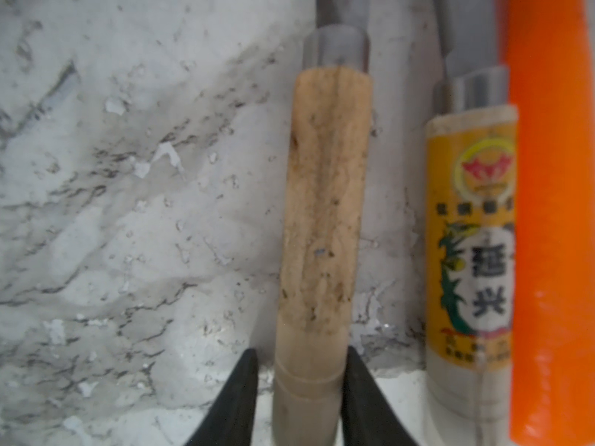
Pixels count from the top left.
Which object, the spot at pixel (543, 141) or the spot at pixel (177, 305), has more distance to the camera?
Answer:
The spot at pixel (177, 305).
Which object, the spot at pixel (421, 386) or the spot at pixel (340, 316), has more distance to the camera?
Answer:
The spot at pixel (421, 386).
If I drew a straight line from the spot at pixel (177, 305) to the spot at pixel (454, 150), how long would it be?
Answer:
0.100 m.
